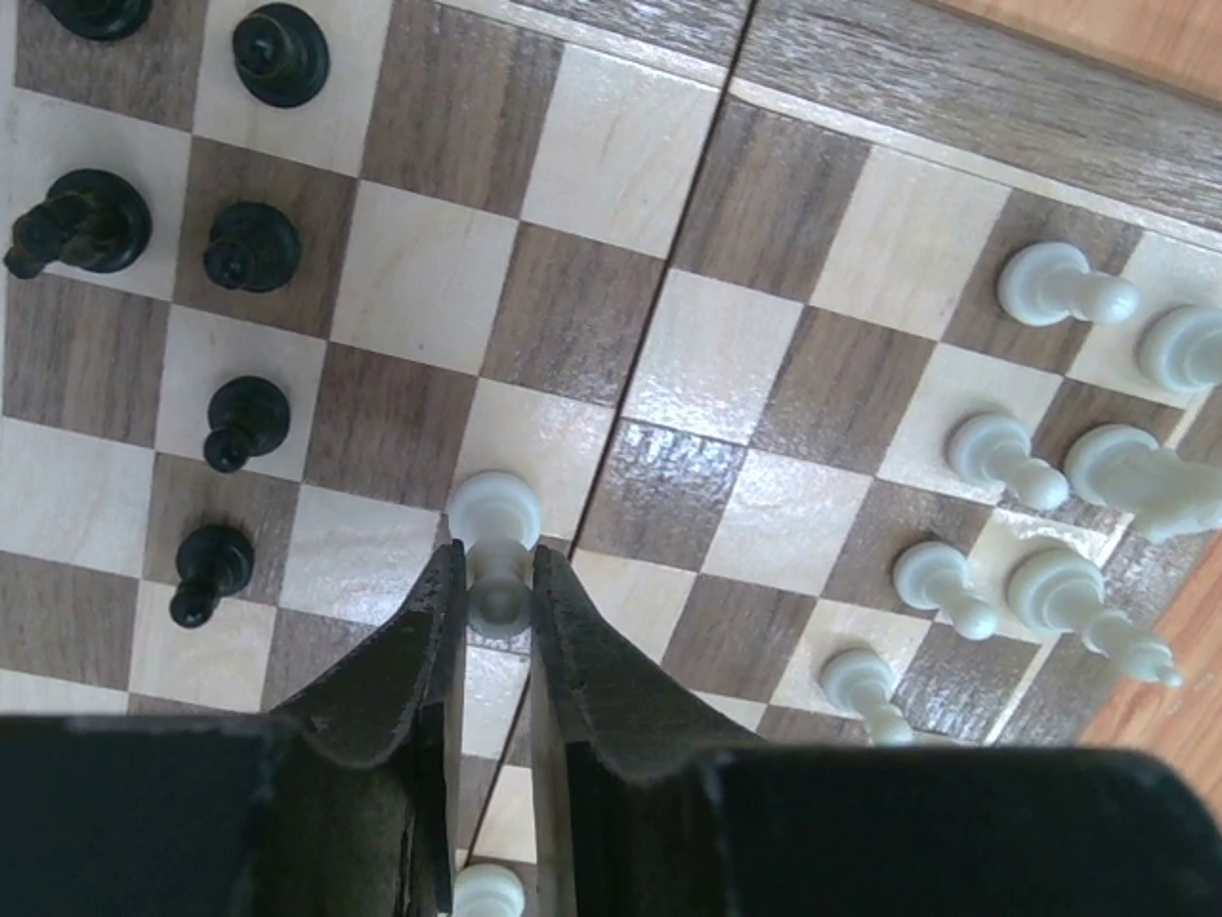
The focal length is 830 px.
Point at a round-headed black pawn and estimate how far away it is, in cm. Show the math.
Position in the image: (216, 549)
Edge pixels: (180, 573), (248, 582)
Size in the image = √((248 - 180)² + (582 - 573)²) = 69 px
Real size ≈ 1.3 cm
Distance = focal length · real size / size in the image = 830 · 1.3 / 69 = 15.6 cm
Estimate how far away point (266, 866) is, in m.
0.031
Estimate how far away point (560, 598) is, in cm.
11.4
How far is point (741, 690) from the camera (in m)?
0.196
